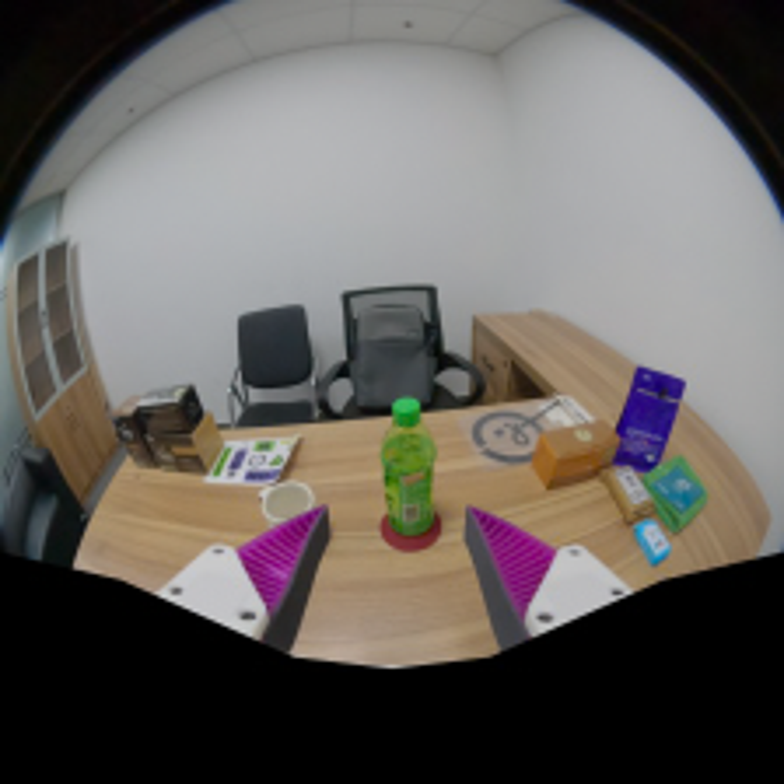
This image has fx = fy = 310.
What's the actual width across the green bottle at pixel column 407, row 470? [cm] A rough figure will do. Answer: 5
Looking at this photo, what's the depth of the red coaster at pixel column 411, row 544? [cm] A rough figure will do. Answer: 38
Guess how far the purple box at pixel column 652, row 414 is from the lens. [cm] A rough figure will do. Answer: 40
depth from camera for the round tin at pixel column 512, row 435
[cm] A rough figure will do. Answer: 57
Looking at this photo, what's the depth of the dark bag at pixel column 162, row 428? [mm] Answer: 455
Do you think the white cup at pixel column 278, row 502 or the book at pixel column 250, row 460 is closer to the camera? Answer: white cup
